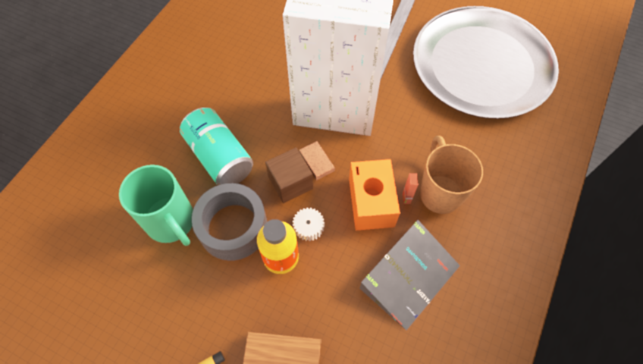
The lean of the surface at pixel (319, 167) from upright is 90 deg.
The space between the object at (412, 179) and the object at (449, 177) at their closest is 11 mm.
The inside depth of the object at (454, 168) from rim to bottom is 85 mm.
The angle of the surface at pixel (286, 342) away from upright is 90 deg.
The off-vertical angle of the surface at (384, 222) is 0 deg.
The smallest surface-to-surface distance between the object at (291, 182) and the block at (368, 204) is 59 mm.
